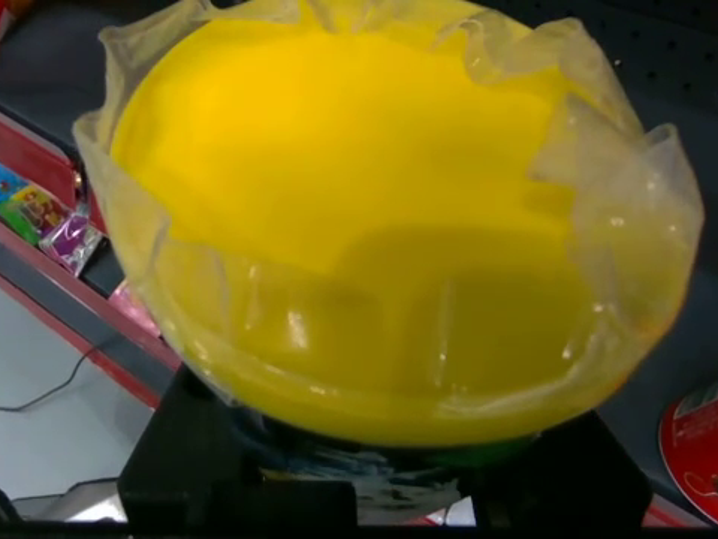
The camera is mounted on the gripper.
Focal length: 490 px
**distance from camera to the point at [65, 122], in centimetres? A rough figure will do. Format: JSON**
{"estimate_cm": 36}

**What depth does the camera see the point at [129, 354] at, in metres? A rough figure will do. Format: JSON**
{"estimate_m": 1.11}

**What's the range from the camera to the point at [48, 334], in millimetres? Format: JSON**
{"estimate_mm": 1191}

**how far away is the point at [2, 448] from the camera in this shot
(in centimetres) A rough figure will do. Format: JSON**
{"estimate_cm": 108}

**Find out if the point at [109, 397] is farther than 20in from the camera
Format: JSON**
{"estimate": true}

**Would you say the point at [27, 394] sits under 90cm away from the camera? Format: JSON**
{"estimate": false}

